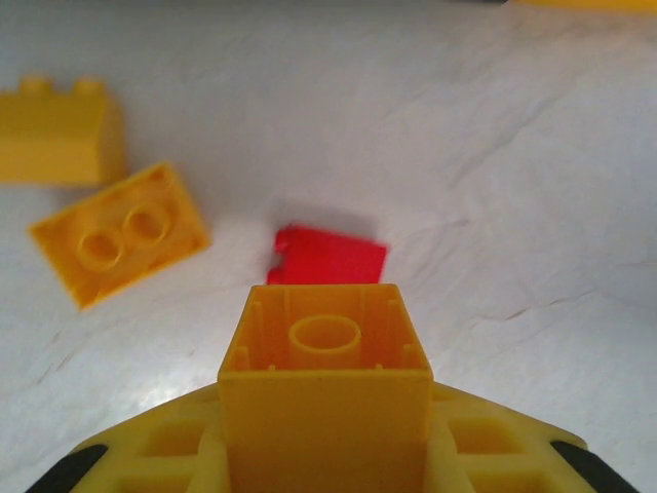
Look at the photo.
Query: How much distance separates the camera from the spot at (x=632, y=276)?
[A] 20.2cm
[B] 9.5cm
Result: [A]
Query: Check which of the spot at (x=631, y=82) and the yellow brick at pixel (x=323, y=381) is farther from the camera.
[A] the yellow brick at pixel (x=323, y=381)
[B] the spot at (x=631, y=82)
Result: [B]
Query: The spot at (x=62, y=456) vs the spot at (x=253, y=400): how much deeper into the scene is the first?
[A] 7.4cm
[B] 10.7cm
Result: [B]
